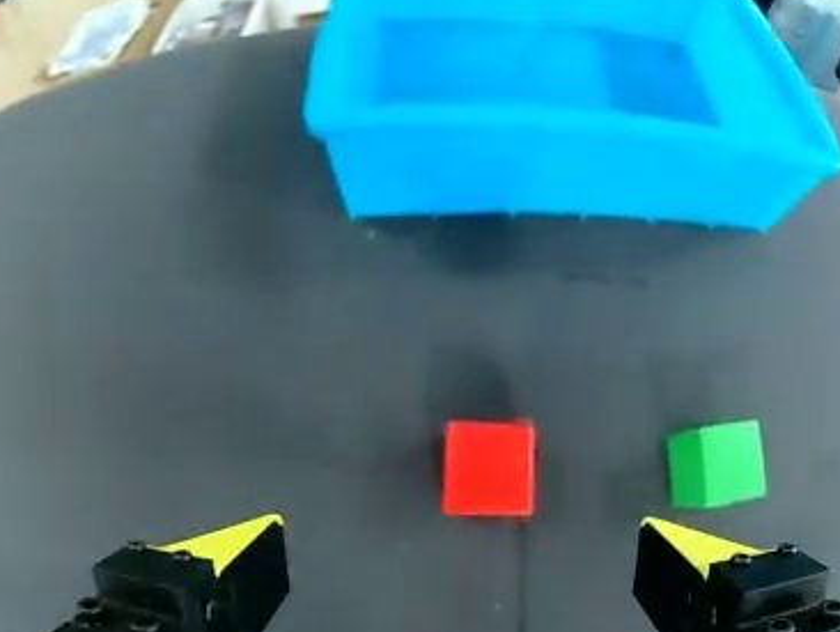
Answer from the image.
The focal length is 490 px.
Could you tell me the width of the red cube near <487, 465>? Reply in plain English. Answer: Probably around 3.1cm.
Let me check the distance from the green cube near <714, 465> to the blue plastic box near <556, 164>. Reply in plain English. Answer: Estimated: 13.0cm.
